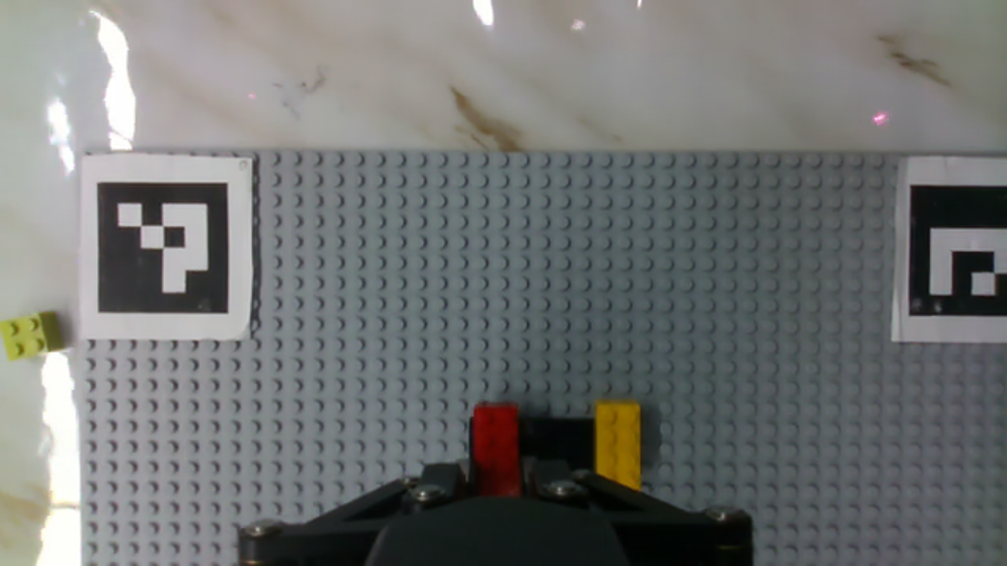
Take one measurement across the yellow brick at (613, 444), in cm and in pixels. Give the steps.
True span ~ 1.7 cm
Opposite edges: (595, 444), (641, 444)
Span in the image = 641 - 595 = 46 px
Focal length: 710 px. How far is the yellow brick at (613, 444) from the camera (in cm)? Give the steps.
Depth = focal length * true span / span in the image = 710 * 1.7 / 46 = 26.2 cm
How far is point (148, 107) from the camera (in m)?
0.28
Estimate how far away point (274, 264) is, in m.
0.28
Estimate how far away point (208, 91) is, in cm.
27.7
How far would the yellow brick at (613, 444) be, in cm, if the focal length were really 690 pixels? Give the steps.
Depth = focal length * true span / span in the image = 690 * 1.7 / 46 = 25.5 cm
